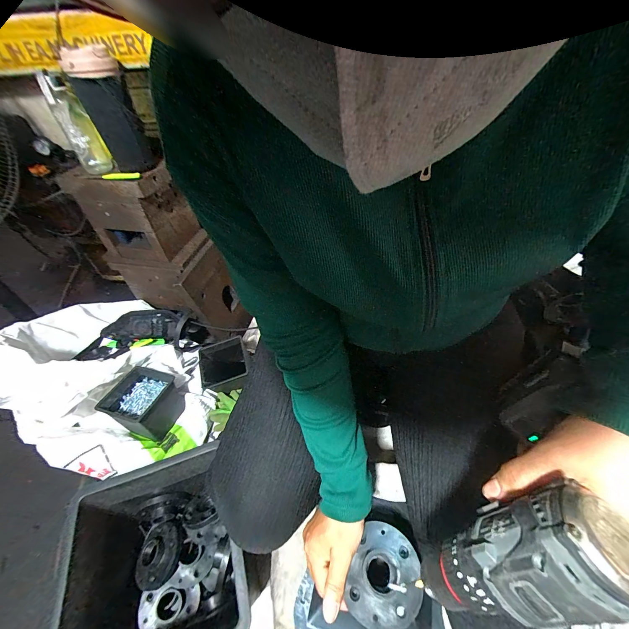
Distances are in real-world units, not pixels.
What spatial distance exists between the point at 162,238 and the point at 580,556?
0.822 meters

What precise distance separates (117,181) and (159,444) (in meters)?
0.602

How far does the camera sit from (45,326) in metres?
0.702

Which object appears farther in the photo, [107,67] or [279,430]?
[107,67]

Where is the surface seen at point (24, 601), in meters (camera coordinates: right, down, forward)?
(-0.618, 0.612, 0.607)

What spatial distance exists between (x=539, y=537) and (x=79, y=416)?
35.48 inches

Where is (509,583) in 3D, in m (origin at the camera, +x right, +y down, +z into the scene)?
(0.114, 0.156, 0.166)

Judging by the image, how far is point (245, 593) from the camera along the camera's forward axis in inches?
15.29

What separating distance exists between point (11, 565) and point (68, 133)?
0.955m

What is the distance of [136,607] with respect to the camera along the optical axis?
494 mm

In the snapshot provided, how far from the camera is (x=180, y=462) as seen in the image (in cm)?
50.6

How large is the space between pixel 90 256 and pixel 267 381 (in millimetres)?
1044

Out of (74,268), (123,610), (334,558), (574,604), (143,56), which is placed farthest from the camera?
(74,268)

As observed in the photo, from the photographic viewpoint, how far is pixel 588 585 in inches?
5.63

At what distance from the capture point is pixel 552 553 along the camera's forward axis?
153 millimetres

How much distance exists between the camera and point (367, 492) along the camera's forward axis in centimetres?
36.4

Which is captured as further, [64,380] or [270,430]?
[64,380]

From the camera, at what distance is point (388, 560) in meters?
0.341

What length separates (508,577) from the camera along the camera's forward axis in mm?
166

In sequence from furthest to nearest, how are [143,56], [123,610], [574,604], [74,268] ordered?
[74,268] → [143,56] → [123,610] → [574,604]

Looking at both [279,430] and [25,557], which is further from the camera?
[25,557]

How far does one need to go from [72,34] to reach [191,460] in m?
0.868

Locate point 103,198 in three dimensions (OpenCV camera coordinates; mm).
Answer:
(-492, -271, 664)
